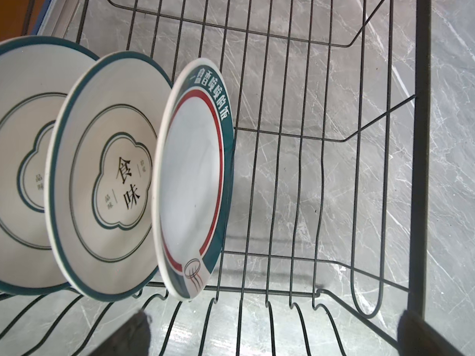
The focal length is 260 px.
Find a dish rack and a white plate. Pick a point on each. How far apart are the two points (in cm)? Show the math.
Dish rack: at (323, 138), depth ~ 32.9 cm
White plate: at (193, 155), depth ~ 21.1 cm
Gap in the image plane ~ 13.2 cm
Depth gap = 32.9 - 21.1 = 11.8 cm
Distance = sqrt(gap in the image plane**2 + depth gap**2) = sqrt(13.2**2 + 11.8**2) = 17.7 cm
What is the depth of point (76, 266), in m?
0.153
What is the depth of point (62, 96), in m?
0.201
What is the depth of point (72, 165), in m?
0.151
